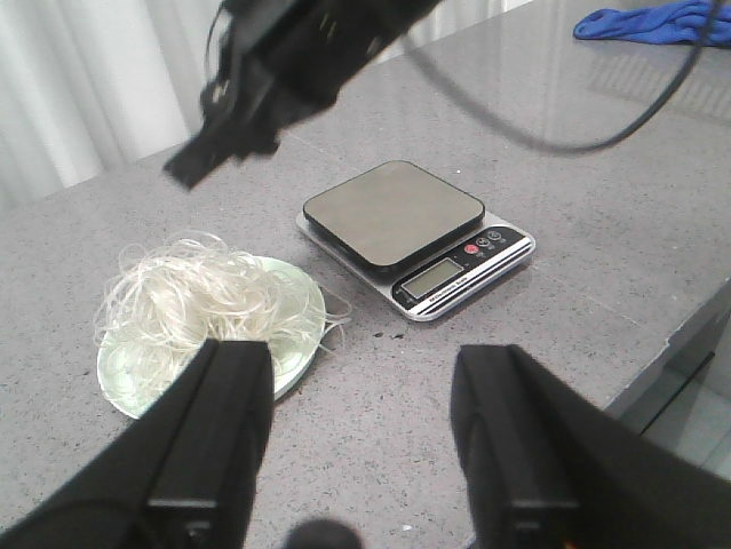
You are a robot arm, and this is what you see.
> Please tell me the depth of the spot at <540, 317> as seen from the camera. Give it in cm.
About 46 centimetres
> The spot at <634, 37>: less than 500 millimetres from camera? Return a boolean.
False
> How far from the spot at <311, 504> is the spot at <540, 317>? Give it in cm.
About 23 centimetres
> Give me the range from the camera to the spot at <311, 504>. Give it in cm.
About 36 centimetres
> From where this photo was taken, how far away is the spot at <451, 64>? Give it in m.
About 0.90 metres
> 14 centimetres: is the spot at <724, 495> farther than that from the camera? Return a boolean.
False
